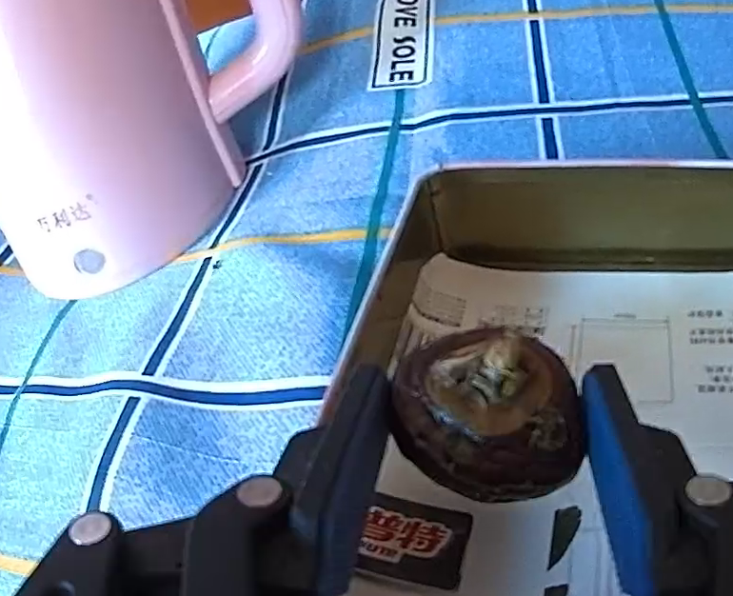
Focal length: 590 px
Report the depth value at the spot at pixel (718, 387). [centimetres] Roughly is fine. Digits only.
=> 15
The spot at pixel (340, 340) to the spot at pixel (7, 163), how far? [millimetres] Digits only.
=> 173
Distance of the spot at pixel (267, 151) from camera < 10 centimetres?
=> No
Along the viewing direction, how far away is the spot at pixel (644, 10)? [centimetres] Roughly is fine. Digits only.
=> 28
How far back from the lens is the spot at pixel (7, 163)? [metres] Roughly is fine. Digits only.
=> 0.22
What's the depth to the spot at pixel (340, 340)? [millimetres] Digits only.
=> 204
